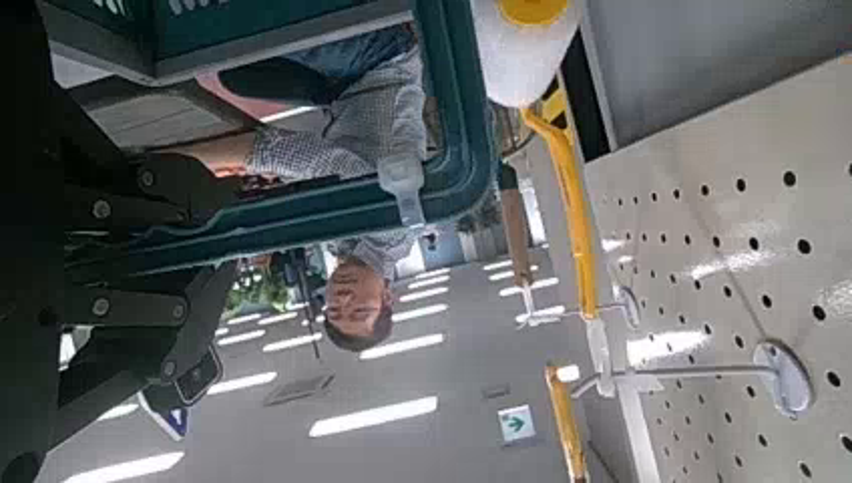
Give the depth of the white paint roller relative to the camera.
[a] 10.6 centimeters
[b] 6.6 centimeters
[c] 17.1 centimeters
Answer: [c]
